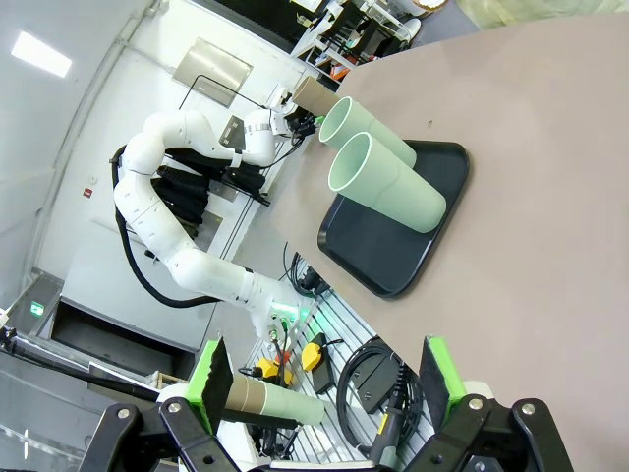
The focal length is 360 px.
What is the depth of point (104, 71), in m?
3.143
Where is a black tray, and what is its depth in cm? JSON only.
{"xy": [380, 251], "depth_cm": 58.7}
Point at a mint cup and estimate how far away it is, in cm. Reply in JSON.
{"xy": [366, 174], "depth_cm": 41.7}
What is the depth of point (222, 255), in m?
4.445
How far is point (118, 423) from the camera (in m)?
0.106
